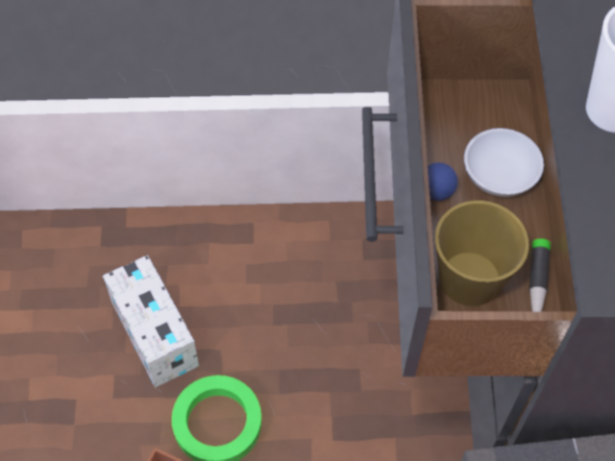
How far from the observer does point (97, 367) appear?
1.368 meters

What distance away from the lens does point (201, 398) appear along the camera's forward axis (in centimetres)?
133.9

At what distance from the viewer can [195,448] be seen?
1.289 meters

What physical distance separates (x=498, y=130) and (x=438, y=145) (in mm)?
66

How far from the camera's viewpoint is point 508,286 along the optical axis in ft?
3.438

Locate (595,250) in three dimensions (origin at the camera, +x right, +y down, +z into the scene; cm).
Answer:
(24.2, 1.7, 88.5)

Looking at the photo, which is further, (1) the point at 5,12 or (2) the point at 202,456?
(1) the point at 5,12

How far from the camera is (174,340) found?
1300 mm

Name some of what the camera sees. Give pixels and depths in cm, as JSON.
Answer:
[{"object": "ball", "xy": [441, 181], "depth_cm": 106.6}, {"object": "bowl", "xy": [503, 162], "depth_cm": 111.8}]

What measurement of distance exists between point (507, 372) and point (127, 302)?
534 millimetres

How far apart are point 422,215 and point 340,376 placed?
49.7 cm

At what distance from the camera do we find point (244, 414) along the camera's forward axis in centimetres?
133.7

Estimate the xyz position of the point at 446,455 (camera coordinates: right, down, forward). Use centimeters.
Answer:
(17.3, 28.1, 131.2)

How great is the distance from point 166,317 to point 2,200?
32.5 cm

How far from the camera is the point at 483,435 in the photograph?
4.041 feet

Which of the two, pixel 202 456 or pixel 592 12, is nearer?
pixel 592 12

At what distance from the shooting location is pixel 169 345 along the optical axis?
51.07 inches

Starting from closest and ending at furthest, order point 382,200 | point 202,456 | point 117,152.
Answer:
point 202,456 → point 117,152 → point 382,200
